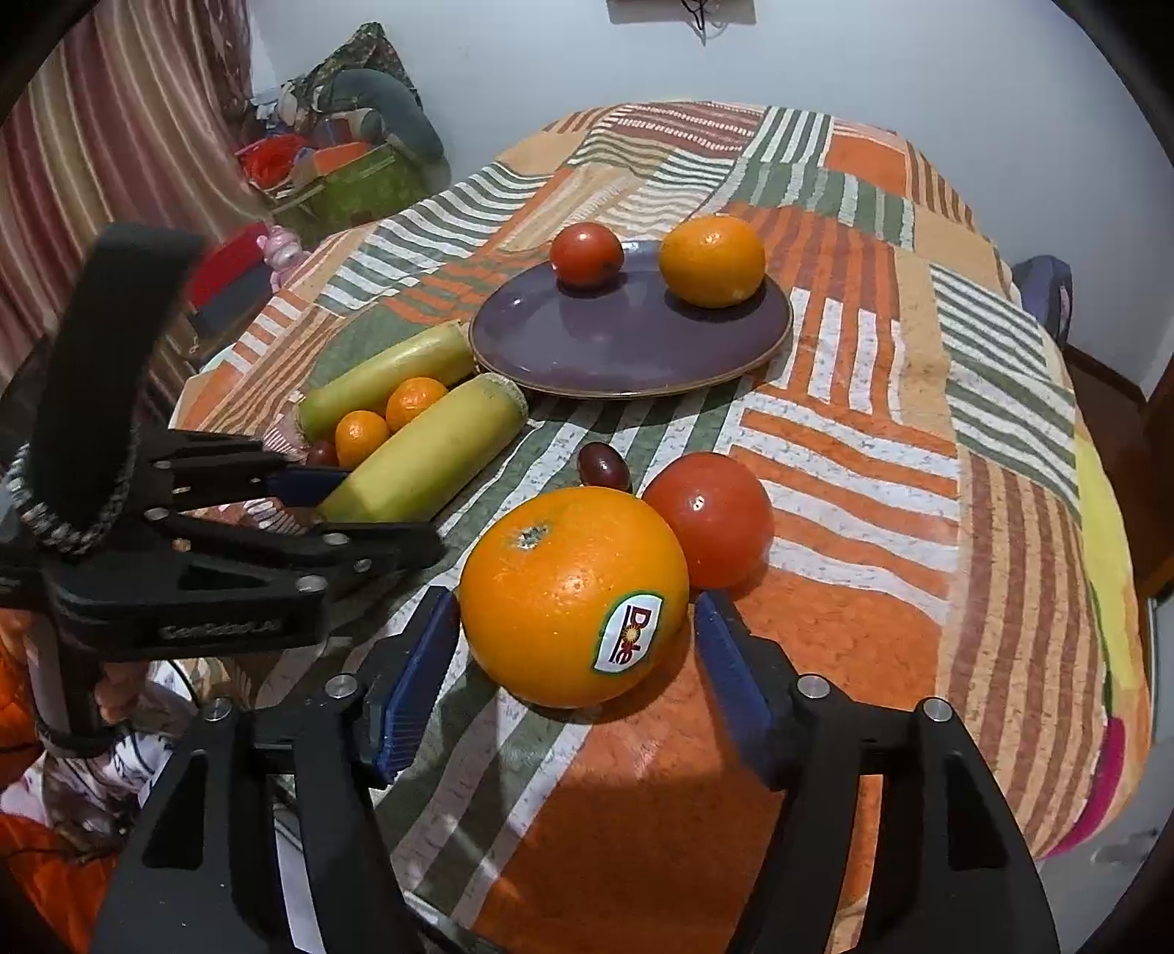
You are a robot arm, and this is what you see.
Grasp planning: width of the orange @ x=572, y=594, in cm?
Something like 6.0 centimeters.
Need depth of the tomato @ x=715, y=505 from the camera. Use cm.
Estimated at 13.2 centimeters.
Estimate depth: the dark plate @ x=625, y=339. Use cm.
I'd estimate 25.2 centimeters.
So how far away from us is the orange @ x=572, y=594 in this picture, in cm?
About 10.1 centimeters.
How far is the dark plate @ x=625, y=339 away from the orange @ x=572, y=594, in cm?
Around 19.0 centimeters.
